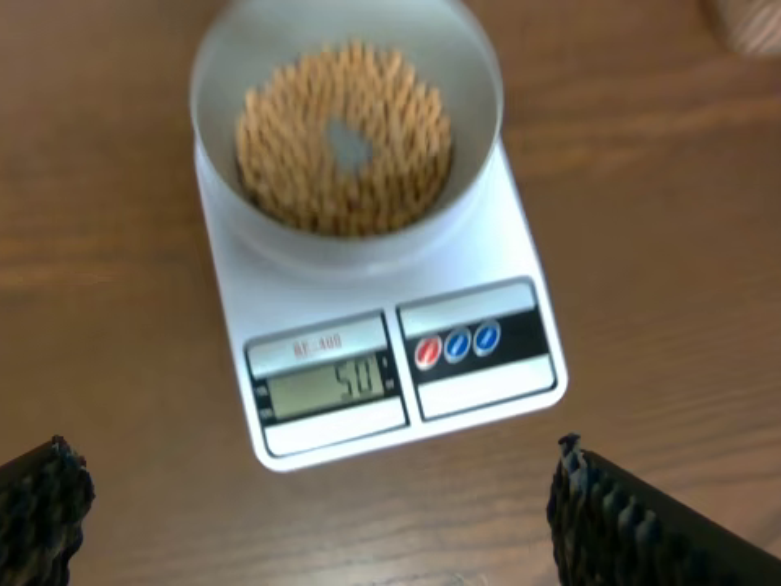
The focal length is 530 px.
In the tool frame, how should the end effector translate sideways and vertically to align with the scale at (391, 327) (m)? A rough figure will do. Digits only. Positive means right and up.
[0.03, -0.05]
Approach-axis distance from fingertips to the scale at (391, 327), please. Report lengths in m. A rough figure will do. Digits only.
0.15
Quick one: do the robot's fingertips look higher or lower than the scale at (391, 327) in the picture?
lower
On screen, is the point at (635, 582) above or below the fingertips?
below
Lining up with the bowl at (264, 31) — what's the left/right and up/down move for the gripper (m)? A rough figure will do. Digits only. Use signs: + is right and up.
[-0.03, 0.07]
